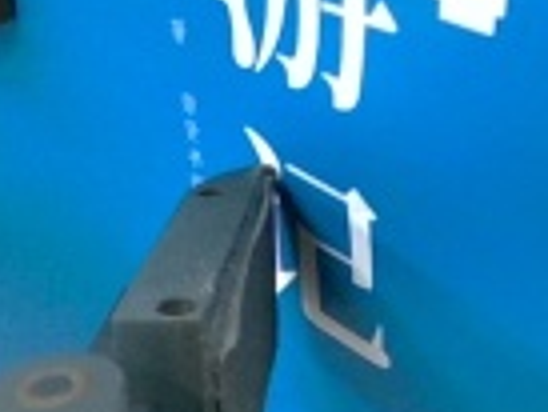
Please report the distance between the lens and the surface at [230, 362]. Tell me briefly.

Close to 2.8 inches.

Distance of the surface at [294, 122] from the lens? Tell me briefly.

3.9 inches or so.

How far away from the viewer does the surface at [6, 274] sit? Tell me briefly.

Maybe 7.2 inches.

What is the distance between the camera and the surface at [102, 78]? Tell me briefly.

About 5.0 inches from the camera.

Looking at this photo, what's the depth of the surface at [318, 342]? Tell me briefly.

Maybe 4.2 inches.

Judging from the image, how far is the surface at [318, 342] from the surface at [214, 10]? Tell me briefly.

Approximately 1.6 inches.

